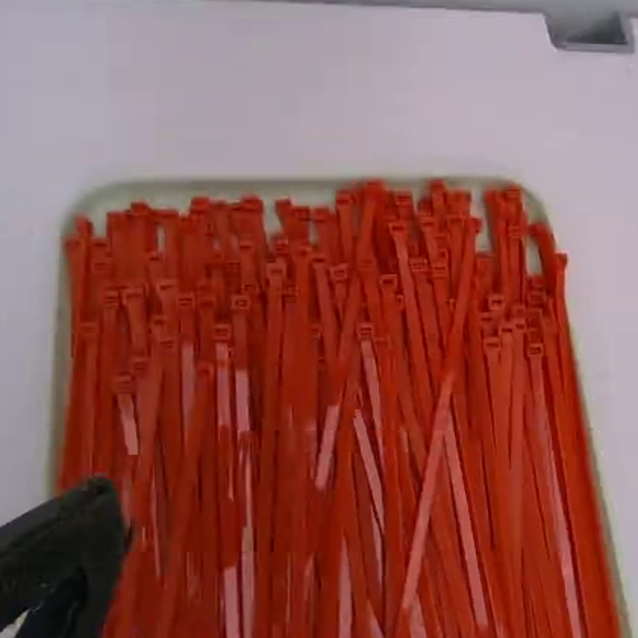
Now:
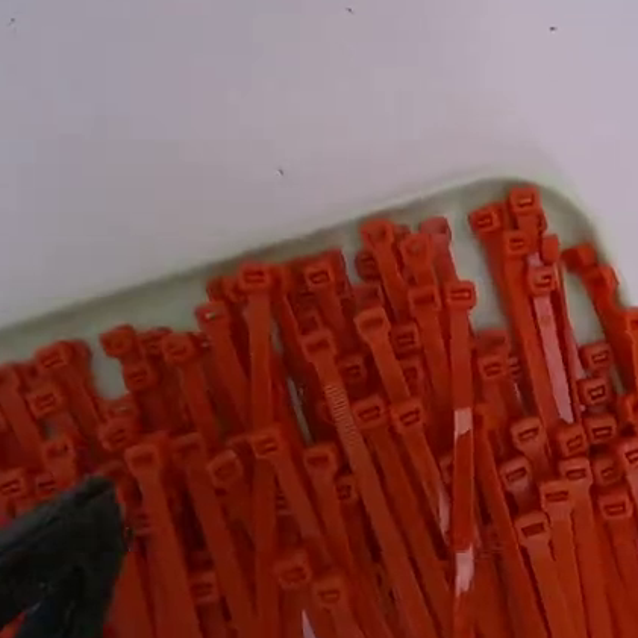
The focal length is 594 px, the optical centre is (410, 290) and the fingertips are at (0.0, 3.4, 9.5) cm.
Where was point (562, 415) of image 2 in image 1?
[516, 297]
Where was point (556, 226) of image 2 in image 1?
[527, 209]
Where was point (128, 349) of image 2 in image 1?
[288, 211]
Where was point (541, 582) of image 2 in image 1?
[491, 375]
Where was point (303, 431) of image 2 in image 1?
[381, 266]
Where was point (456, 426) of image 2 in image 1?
[461, 287]
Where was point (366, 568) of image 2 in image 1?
[401, 347]
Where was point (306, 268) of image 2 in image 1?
[396, 194]
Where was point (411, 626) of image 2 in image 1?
[419, 382]
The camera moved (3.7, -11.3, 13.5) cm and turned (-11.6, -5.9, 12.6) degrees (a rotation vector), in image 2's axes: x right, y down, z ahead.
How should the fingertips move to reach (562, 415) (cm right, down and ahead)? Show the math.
In image 1: (516, 297)
Lens distortion: small
Without the rotation = (516, 297) rotated by (11.6, 5.9, -12.6) degrees = (569, 143)
Parallax in y = 143 - 415 = -272 px
Pixels from centre = 143 - 290 = -147 px
Depth = (focal length * move down - pixels from centre * move ahead) / parallax = (594 * (-11.3) - (-147) * 13.5) / (-272) = (-6712.2 - (-1984.5)) / (-272) = -4727.7 / (-272) = 17.4 cm
Right of the camera = (x - centre x) * depth / focal length = (562 - 410) * 17.4 / 594 = 4.5 cm
Down from the camera = (y - centre y) * depth / focal length = (415 - 290) * 17.4 / 594 = 3.7 cm
From the fingertips = (right, down, depth) - fingertips = (4.5, 3.7, 17.4) - (0.0, 3.4, 9.5) = (4.5, 0.3, 7.9) cm
Between the fingers? no
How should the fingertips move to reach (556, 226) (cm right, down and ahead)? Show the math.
In image 1: (527, 209)
Lens distortion: small
Without the rotation = (527, 209) rotated by (11.6, 5.9, -12.6) degrees = (564, 45)
Parallax in y = 45 - 226 = -181 px
Pixels from centre = 45 - 290 = -245 px
Depth = (focal length * move down - pixels from centre * move ahead) / parallax = (594 * (-11.3) - (-245) * 13.5) / (-181) = (-6712.2 - (-3307.5)) / (-181) = -3404.7 / (-181) = 18.8 cm
Right of the camera = (x - centre x) * depth / focal length = (556 - 410) * 18.8 / 594 = 4.6 cm
Down from the camera = (y - centre y) * depth / focal length = (226 - 290) * 18.8 / 594 = -2.0 cm
From the fingertips = (right, down, depth) - fingertips = (4.6, -2.0, 18.8) - (0.0, 3.4, 9.5) = (4.6, -5.4, 9.3) cm
Between the fingers? no
